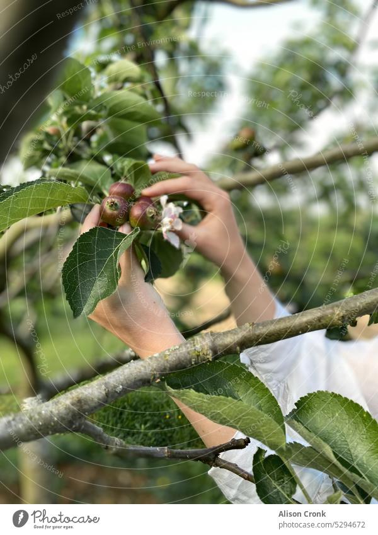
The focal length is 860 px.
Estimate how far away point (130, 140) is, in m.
0.951
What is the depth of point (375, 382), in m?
0.900
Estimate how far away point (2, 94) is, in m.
0.681
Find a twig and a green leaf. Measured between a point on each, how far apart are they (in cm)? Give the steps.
Twig: pixel (169, 452), depth ≈ 69.5 cm
Green leaf: pixel (235, 416), depth ≈ 63.6 cm
Gap in the image plane ≈ 6.4 cm
Depth gap = 69.5 − 63.6 = 5.9 cm
Distance = √(gap in the image plane² + depth gap²) = √(6.4² + 5.9²) = 8.7 cm
